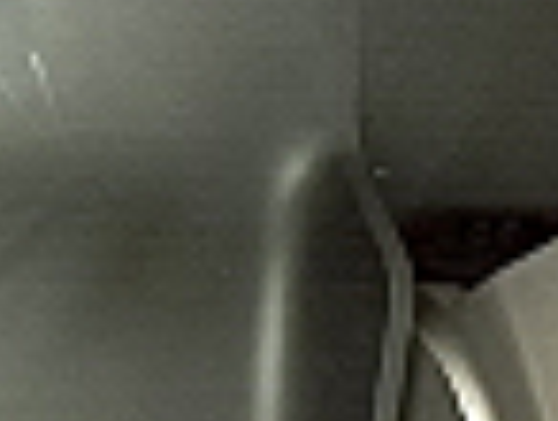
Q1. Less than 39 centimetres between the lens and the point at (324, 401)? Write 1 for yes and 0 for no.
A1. 1

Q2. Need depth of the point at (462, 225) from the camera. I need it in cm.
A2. Roughly 33.9 centimetres from the viewpoint.

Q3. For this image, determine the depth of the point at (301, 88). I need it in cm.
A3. Maybe 26.2 centimetres.

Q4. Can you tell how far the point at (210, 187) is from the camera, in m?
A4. Looks like 0.252 metres.

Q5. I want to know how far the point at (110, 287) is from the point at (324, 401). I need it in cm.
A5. My estimate is 9.0 centimetres.

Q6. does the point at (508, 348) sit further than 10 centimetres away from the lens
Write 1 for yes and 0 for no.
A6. 1

